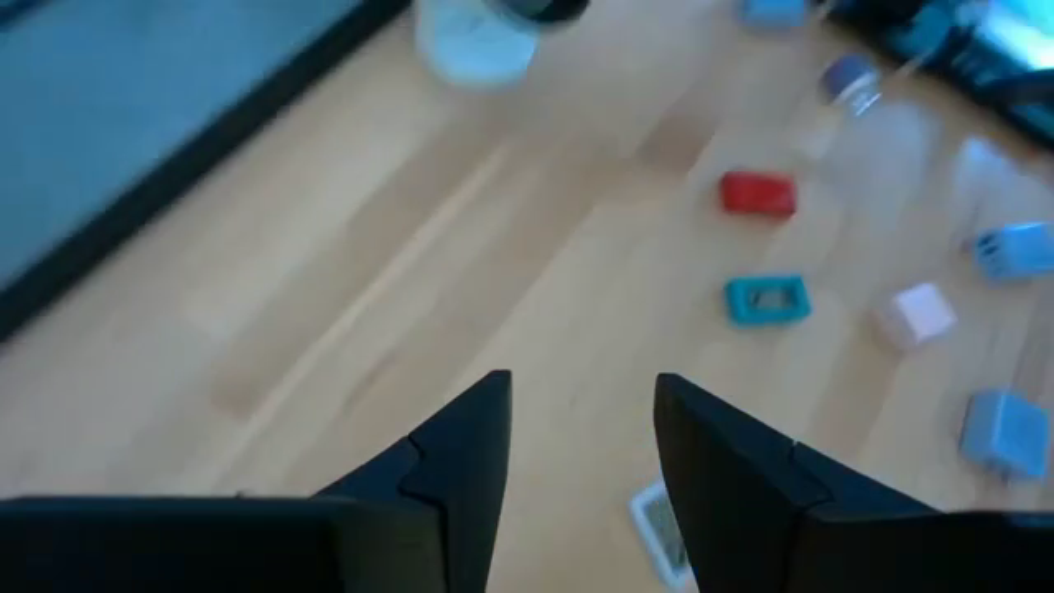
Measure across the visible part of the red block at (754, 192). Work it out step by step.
Real size ≈ 6.7 cm
Opposite edges: (719, 189), (796, 196)
Size in pixels = √((796 - 719)² + (196 - 189)²) = 77 px
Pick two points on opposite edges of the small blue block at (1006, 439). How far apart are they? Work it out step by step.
Real size ≈ 6.0 cm
Opposite edges: (999, 470), (1018, 396)
Size in pixels = √((1018 - 999)² + (470 - 396)²) = 76 px
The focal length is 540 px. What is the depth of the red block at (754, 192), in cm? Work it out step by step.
Distance = focal length × real size / size in pixels = 540 × 6.7 / 77 = 47.0 cm
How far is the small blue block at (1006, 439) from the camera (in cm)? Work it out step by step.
Distance = focal length × real size / size in pixels = 540 × 6.0 / 76 = 42.6 cm
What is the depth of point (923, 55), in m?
0.54
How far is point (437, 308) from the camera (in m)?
0.39
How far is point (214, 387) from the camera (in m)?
0.35
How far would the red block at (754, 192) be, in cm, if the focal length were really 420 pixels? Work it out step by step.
Distance = focal length × real size / size in pixels = 420 × 6.7 / 77 = 36.5 cm
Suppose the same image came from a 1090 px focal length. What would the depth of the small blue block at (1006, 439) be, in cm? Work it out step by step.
Distance = focal length × real size / size in pixels = 1090 × 6.0 / 76 = 86.1 cm
